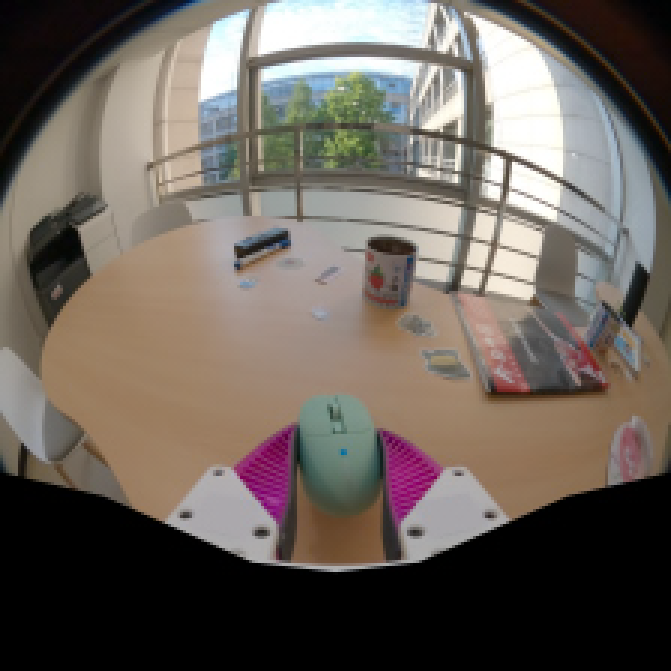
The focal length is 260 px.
1. the depth at the surface at 429,163?
129.2 cm
2. the depth at the surface at 399,265?
32.6 cm
3. the depth at the surface at 319,459?
12.6 cm
